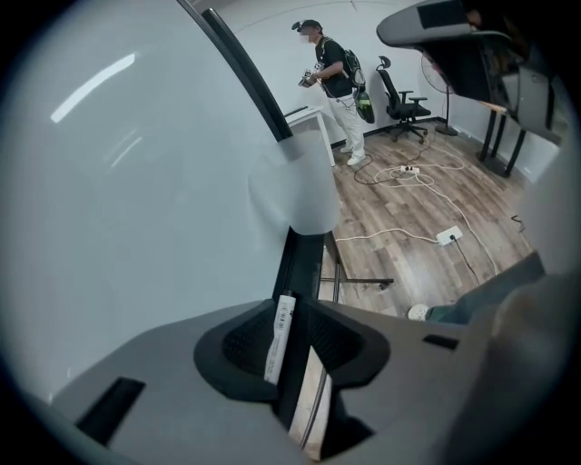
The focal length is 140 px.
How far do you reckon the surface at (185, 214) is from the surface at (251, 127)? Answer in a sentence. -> A string stretched from the surface at (185, 214) to the surface at (251, 127) would measure 12.3 cm.
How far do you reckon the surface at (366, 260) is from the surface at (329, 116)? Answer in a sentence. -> A string stretched from the surface at (366, 260) to the surface at (329, 116) would measure 212.4 cm.
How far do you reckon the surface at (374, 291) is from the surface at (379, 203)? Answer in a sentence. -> A string stretched from the surface at (374, 291) to the surface at (379, 203) would measure 79.7 cm.
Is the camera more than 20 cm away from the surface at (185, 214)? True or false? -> False.
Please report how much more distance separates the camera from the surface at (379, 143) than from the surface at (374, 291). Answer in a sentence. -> Measured from the camera, the surface at (379, 143) sits behind the surface at (374, 291) by 88.2 cm.
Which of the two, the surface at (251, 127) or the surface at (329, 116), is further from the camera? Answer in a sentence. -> Comparing the surface at (251, 127) with the surface at (329, 116), the object at greater depth is the surface at (329, 116).
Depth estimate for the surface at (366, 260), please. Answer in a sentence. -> The camera is separated from the surface at (366, 260) by 92.6 cm.
